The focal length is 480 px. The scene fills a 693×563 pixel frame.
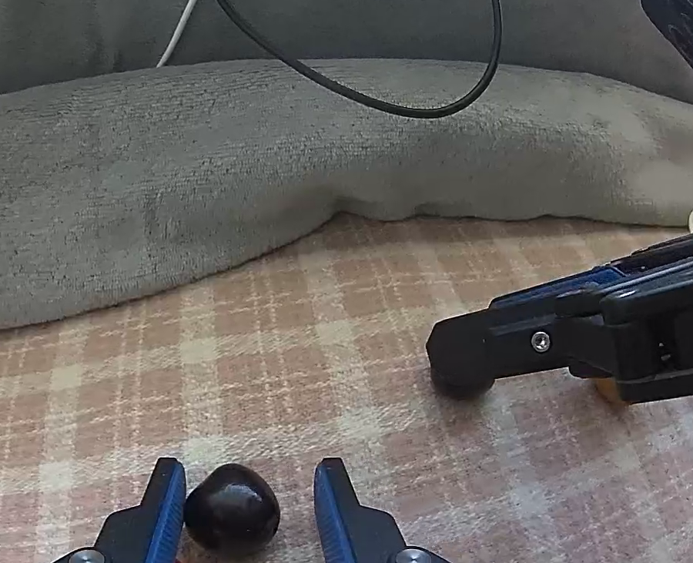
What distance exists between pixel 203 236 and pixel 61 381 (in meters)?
0.075

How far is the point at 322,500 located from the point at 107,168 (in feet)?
0.448

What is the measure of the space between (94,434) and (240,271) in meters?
0.086

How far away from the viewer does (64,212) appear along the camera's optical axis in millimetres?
151

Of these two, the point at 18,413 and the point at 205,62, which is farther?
the point at 205,62

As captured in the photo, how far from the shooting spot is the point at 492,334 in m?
0.124

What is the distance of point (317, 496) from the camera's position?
0.106 m

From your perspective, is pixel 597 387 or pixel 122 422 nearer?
pixel 122 422

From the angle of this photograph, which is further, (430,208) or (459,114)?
(430,208)

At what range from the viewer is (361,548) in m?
0.077

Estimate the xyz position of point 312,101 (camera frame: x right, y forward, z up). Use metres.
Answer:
(-0.011, 0.173, 0.069)

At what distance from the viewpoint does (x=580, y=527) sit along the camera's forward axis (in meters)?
0.125

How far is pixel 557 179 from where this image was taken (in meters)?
0.220

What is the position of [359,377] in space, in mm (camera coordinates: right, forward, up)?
(5, 156, -31)

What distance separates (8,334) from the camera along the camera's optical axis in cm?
14.8

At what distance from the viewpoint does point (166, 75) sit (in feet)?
0.543

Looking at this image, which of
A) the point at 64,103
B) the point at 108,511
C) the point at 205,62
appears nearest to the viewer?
the point at 108,511

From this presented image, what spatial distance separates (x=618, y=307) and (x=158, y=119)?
160mm

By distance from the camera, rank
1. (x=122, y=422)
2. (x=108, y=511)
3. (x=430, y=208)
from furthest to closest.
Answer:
(x=430, y=208) > (x=122, y=422) > (x=108, y=511)

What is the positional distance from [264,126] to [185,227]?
0.048 metres

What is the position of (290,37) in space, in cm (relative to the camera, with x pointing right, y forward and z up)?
(-1.9, 19.0, 10.8)

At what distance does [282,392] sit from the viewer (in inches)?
5.81

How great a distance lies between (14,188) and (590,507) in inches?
9.20
